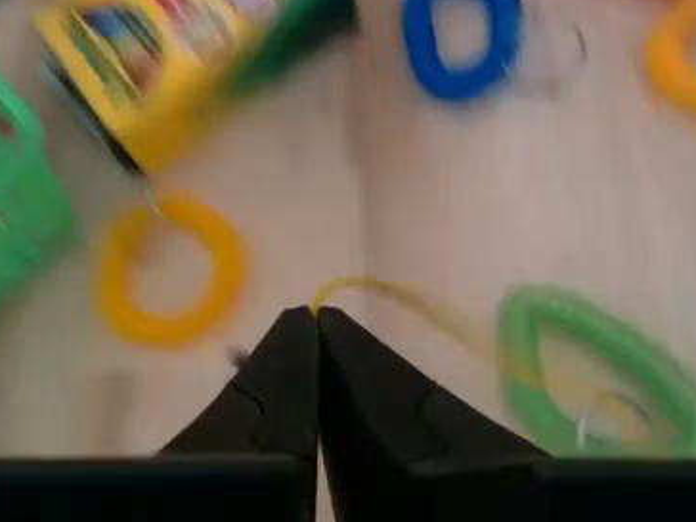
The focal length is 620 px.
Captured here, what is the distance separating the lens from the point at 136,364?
7.32 inches

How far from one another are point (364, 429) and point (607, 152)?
0.511 feet

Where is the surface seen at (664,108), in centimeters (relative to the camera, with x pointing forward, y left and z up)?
(20.2, -9.6, 4.7)

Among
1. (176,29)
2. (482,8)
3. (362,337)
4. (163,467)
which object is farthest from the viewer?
(482,8)

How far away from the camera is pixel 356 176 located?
204mm

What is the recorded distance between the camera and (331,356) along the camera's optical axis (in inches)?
3.41

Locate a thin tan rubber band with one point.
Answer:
(412, 301)

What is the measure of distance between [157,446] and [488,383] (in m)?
0.094

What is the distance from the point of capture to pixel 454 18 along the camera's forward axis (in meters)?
0.225

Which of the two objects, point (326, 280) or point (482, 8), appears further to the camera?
point (482, 8)

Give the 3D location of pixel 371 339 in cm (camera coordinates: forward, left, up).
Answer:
(9.3, -0.3, -1.1)

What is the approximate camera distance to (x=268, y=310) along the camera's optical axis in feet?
0.619

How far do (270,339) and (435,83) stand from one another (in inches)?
5.60

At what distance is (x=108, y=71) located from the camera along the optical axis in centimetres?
19.9

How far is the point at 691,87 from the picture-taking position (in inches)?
7.83

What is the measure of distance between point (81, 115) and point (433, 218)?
139 mm

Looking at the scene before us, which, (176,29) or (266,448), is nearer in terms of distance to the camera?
(266,448)

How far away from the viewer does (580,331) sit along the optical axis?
0.174 m
